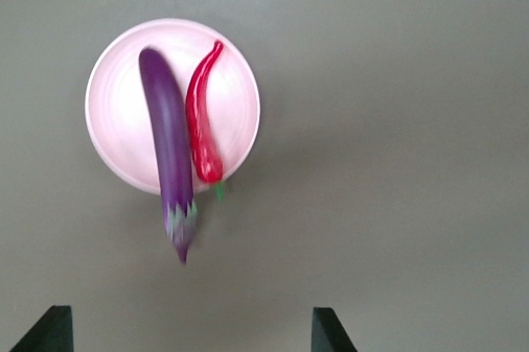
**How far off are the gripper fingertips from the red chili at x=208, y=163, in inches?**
12.1

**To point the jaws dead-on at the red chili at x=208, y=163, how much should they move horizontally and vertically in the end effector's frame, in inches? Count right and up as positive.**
[-0.1, 1.4]

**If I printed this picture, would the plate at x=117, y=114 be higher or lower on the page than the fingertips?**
higher

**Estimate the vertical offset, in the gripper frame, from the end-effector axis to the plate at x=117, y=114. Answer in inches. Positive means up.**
3.6

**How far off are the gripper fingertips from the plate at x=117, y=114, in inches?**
13.9

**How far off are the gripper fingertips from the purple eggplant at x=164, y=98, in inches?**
12.0

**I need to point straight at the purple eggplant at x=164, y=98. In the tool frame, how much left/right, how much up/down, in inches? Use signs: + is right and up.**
[-1.9, 4.2]

